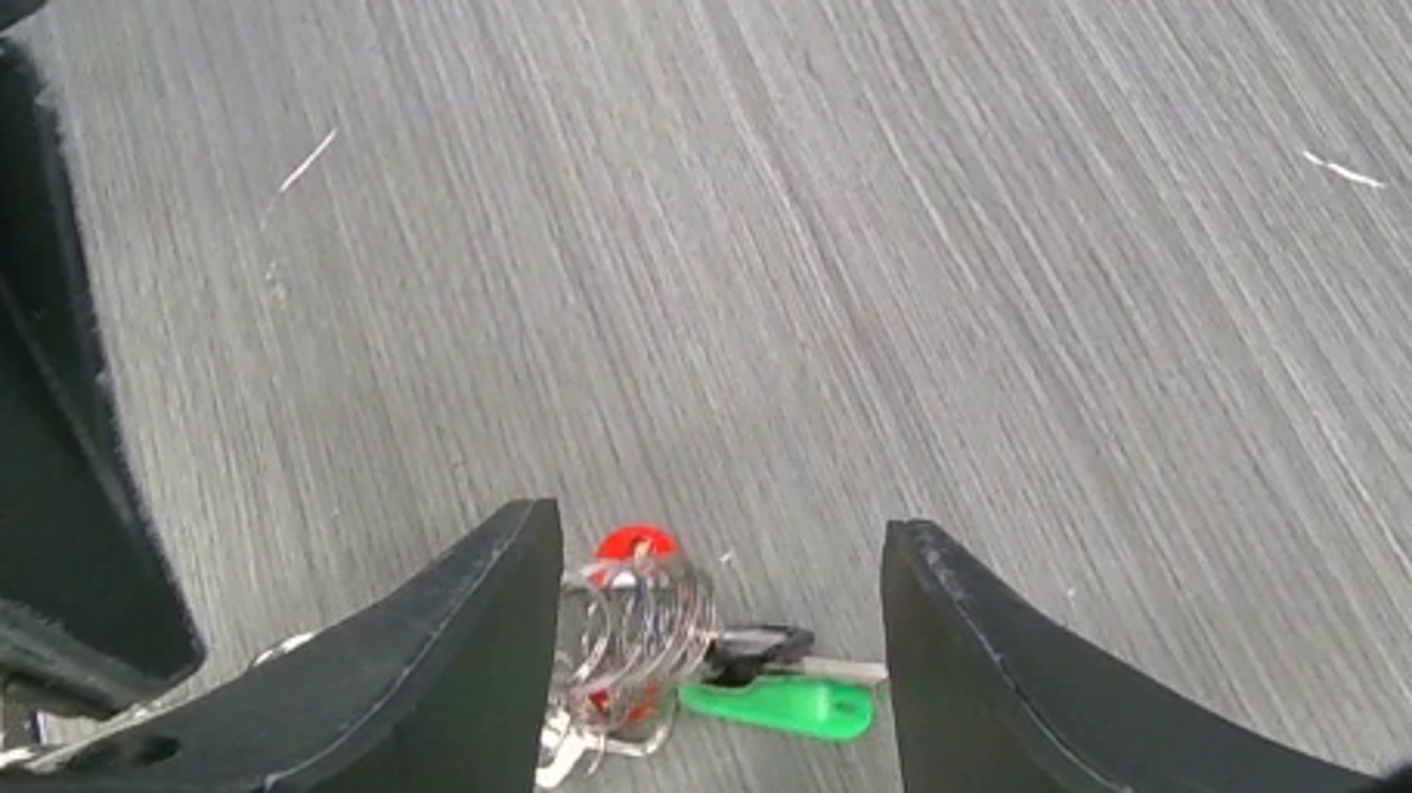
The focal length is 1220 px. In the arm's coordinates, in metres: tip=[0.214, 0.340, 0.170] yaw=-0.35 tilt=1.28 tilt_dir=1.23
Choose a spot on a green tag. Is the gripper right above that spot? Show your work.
Green tag: pixel (788, 704)
Going straight down, the gripper lands at: (739, 722)
Error right in the picture ≈ 0.011 m
Error up in the picture ≈ 0.004 m
Picture right, in the arm's axes = (cos(yaw), sin(yaw)) = (cos(-0.35), sin(-0.35)) = (0.939, -0.343)
Picture up, in the arm's axes = (-sin(yaw), cos(yaw)) = (0.343, 0.939)
Move = error right * picture right + error up * picture up = 0.011 * (0.939, -0.343) + 0.004 * (0.343, 0.939) = (0.012, 0.000) m
Target = tip + move = (0.214, 0.340) + (0.012, 0.000) = (0.226, 0.340) m
Length of the move = sqrt(0.012^2 + 0.000^2) = 0.012 m
Lined up (within 0.02 m)? 0.012 < 0.02, so yes
